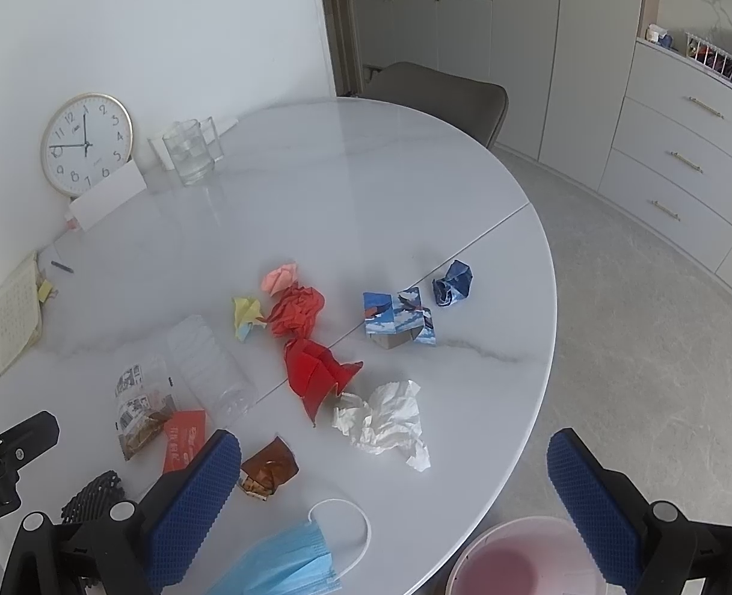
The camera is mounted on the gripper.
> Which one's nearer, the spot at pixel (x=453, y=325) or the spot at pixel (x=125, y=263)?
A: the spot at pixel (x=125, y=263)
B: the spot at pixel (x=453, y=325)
B
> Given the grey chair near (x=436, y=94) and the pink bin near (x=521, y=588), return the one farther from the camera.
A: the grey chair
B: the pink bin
A
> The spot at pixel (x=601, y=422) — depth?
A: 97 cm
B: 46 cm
A
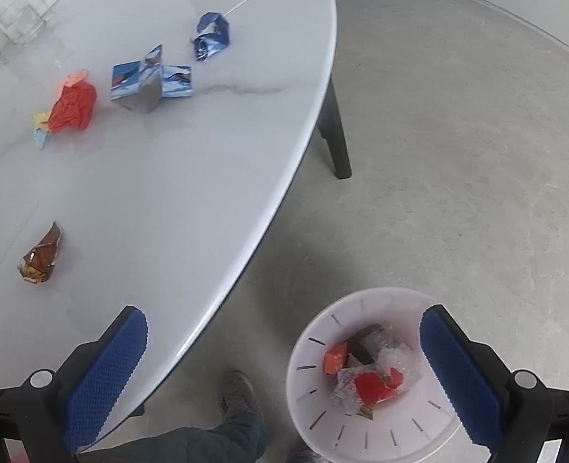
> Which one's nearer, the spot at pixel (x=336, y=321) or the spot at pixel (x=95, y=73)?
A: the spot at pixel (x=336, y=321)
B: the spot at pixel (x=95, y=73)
B
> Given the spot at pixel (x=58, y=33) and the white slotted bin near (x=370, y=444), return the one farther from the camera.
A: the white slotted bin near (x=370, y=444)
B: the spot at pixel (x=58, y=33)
B
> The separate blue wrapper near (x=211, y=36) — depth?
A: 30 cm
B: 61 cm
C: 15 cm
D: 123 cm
A
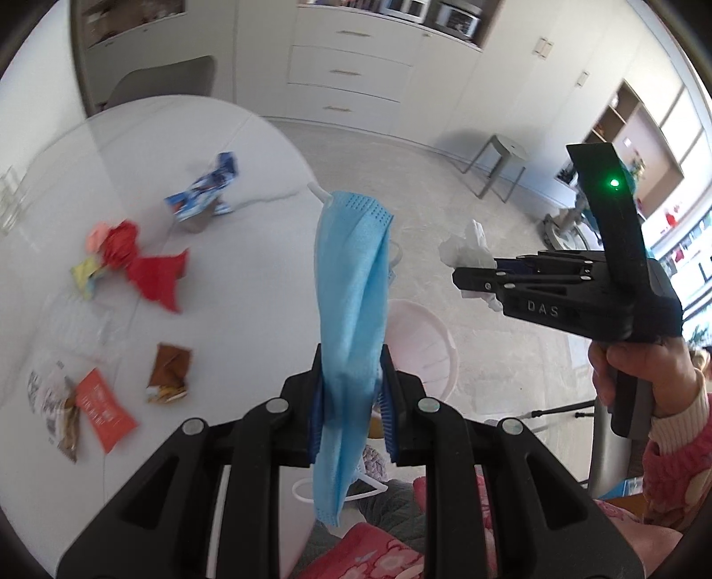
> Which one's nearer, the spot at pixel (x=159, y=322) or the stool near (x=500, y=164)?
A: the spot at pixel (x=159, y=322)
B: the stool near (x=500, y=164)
A
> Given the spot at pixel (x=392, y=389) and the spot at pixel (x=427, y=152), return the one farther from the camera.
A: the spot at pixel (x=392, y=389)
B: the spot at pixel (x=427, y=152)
B
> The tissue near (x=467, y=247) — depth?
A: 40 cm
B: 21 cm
B
